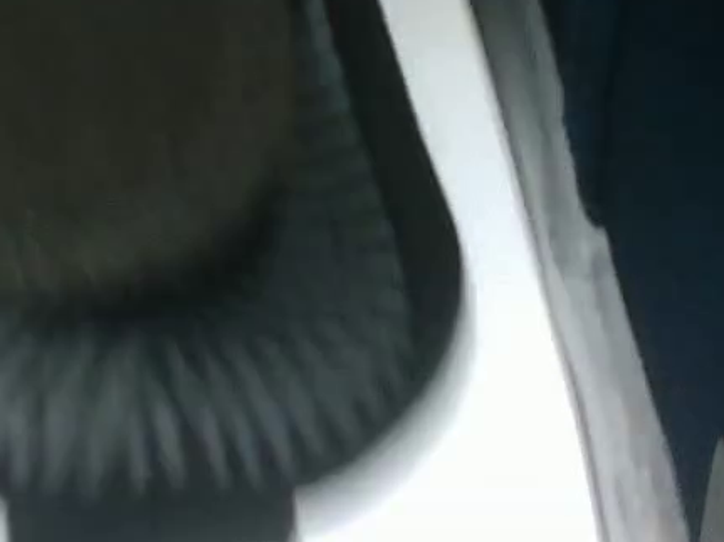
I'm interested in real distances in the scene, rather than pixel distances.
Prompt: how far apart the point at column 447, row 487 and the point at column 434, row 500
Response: around 4 mm

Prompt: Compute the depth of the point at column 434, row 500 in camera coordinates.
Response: around 283 mm

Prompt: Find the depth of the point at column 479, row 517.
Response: around 284 mm

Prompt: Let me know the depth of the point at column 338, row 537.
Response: around 282 mm

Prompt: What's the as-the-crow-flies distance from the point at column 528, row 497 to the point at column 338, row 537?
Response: around 36 mm

